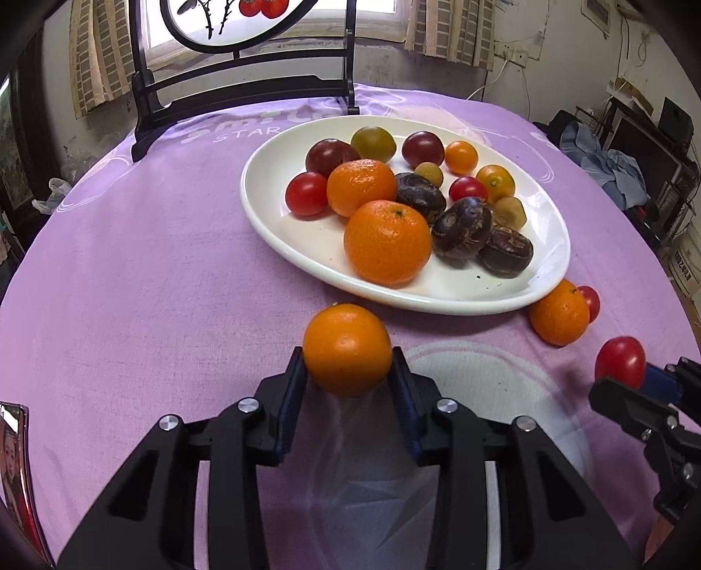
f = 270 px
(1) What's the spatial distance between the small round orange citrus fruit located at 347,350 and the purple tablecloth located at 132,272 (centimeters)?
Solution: 17.1 centimeters.
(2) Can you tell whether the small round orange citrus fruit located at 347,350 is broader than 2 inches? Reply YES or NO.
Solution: NO.
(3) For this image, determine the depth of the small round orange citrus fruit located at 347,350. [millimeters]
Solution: 97 millimeters.
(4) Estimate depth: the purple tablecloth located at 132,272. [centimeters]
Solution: 15.2 centimeters.
